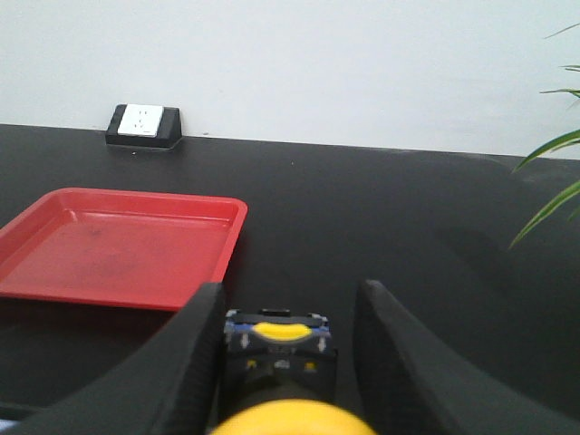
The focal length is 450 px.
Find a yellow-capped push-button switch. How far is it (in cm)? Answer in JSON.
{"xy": [283, 333], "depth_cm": 11.1}
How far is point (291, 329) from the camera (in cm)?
11.3
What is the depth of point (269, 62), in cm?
99.2
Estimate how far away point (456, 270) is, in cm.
63.3
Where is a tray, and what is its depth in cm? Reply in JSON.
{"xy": [118, 248], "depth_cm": 65.3}
